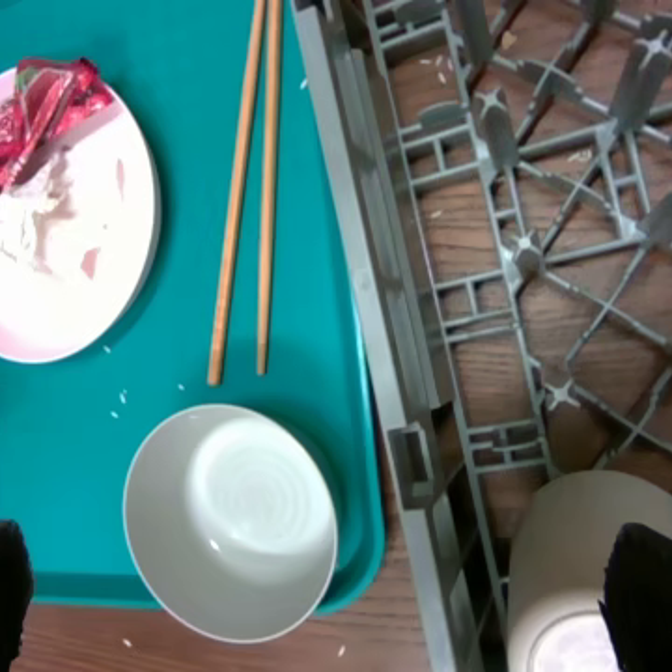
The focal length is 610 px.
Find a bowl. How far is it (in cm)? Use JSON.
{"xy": [228, 504], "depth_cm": 34.6}
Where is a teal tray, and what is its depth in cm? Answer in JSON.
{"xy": [42, 463], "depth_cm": 40.2}
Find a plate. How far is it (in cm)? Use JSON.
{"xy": [32, 316], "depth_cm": 39.4}
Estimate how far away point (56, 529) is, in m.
0.399
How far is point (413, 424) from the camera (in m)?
0.223
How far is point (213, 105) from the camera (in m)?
0.351
